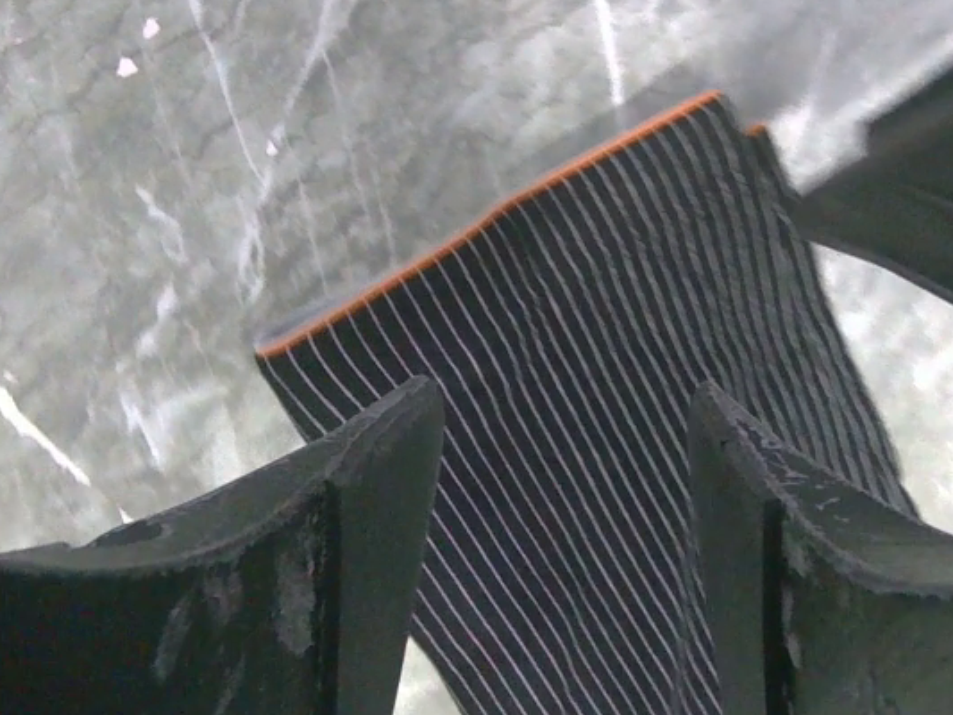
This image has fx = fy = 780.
Query: Is the striped cloth at (630, 288) sitting left or right of the fingertips? Answer in JSON.
Result: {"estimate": "right"}
Query: How far into the scene is the striped cloth at (630, 288), counting from the camera? Answer in millimeters. Roughly is fine. Answer in JSON.
Result: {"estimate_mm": 242}
